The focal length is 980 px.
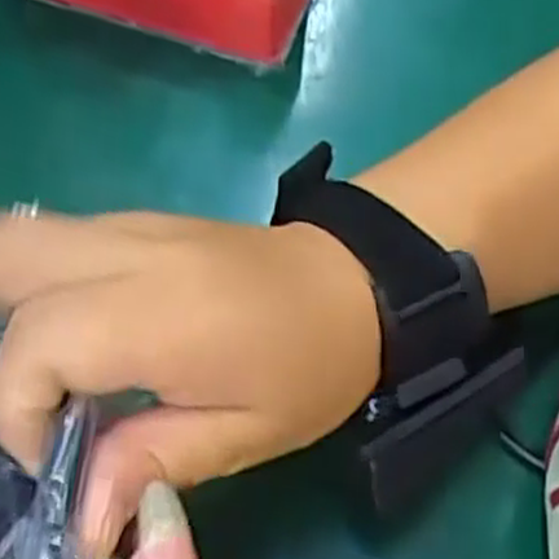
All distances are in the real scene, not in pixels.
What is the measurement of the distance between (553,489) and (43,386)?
0.534 feet

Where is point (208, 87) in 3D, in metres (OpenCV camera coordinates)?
(-0.029, -0.080, 0.403)

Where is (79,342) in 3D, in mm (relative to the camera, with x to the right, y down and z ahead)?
(-42, 13, 204)

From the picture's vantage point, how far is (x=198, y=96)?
1.318 feet

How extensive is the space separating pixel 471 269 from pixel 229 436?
8.5cm

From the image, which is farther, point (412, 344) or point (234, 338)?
point (412, 344)

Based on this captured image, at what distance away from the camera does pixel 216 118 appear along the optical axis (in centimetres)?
39.9

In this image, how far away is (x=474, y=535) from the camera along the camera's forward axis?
35.7 cm

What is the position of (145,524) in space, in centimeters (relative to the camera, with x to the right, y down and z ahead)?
(-2.9, 5.3, 21.7)

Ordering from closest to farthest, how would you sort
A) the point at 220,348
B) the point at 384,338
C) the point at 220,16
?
the point at 220,348 < the point at 384,338 < the point at 220,16

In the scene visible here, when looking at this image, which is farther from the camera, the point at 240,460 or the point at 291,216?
the point at 291,216

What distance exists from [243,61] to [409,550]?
20.3 centimetres

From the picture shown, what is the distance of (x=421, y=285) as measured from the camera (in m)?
0.26

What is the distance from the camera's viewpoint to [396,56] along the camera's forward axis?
43.3 cm

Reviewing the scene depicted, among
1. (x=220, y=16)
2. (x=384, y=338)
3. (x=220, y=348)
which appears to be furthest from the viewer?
(x=220, y=16)

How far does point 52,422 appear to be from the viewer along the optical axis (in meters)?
0.21

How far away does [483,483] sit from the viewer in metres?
0.36

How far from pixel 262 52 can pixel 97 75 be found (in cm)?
6.9

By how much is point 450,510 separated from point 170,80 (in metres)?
0.20

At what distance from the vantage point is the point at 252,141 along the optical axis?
1.312 ft

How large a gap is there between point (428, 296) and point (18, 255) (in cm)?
11.0

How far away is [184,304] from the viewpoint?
21.6 cm

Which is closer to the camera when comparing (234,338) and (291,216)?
(234,338)
